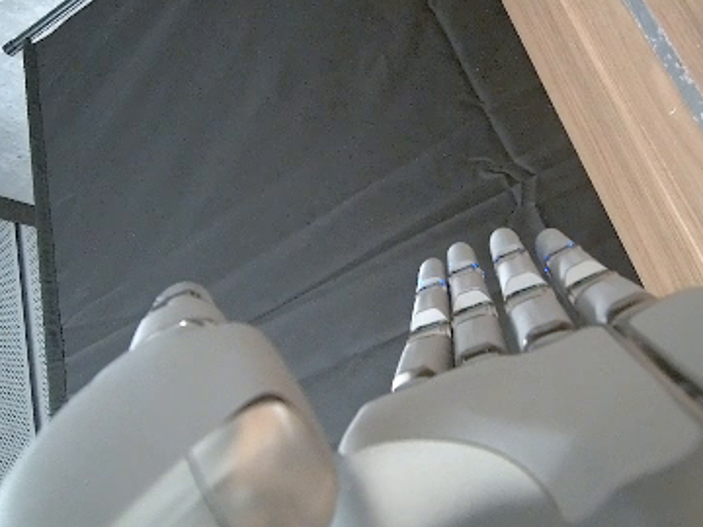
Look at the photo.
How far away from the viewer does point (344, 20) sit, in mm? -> 687 mm.
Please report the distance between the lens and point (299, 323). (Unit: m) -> Maybe 0.617 m.
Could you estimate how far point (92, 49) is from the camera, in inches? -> Roughly 36.7 in from the viewpoint.
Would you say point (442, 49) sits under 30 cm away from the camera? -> no
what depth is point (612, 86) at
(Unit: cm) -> About 33.7 cm from the camera.
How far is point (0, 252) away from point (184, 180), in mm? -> Estimated: 1159 mm.
